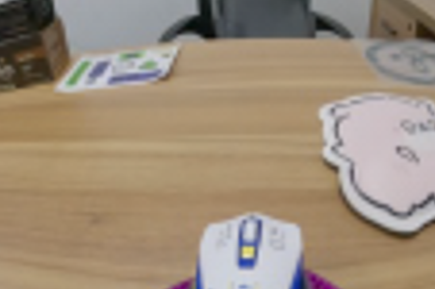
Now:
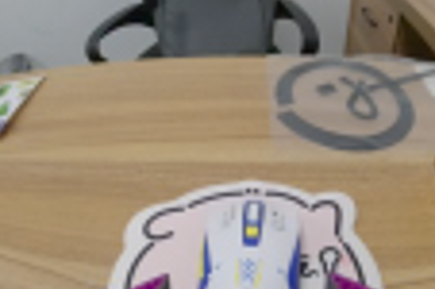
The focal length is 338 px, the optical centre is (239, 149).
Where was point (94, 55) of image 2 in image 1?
hidden
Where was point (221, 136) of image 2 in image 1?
[346, 76]
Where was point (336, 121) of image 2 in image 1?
[407, 71]
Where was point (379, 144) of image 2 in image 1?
out of view
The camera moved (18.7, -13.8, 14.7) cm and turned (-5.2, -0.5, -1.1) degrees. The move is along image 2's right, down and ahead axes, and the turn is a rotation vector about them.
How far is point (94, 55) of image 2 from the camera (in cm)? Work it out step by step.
Match in image 1: hidden, so can't triangulate
Estimated depth: about 84.4 cm
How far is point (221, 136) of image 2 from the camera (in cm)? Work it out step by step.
Match in image 1: (346, 76)
Lens distortion: too large to triangulate
Estimated depth: about 32.7 cm
